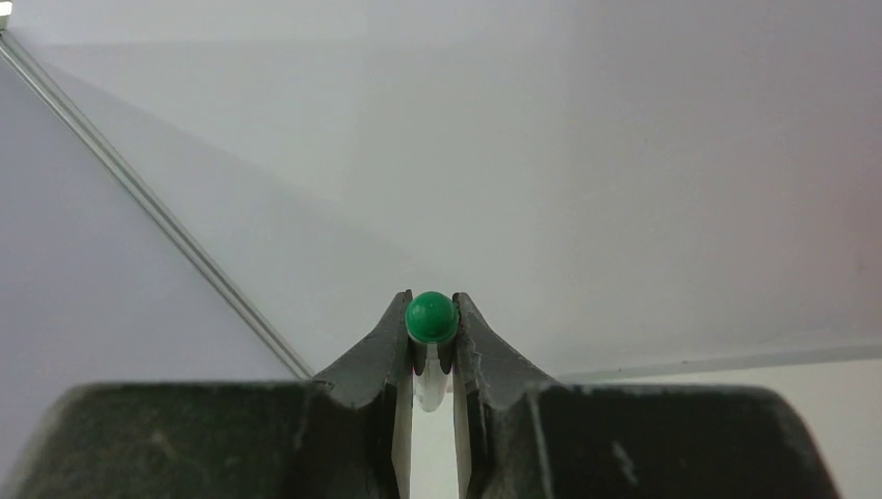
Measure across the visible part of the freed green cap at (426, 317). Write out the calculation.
Physical size ≈ 1.3 cm
Edges: (405, 317), (458, 317)
Apparent size = 458 − 405 = 53 px
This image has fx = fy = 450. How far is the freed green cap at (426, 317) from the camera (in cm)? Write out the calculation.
Distance = focal length × physical size ÷ apparent size = 450 × 1.3 ÷ 53 = 11.0 cm
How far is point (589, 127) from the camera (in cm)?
43.7
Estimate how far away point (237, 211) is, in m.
0.793
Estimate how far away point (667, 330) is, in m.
0.519
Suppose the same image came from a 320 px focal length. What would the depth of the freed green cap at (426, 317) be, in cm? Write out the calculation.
Distance = focal length × physical size ÷ apparent size = 320 × 1.3 ÷ 53 = 7.8 cm
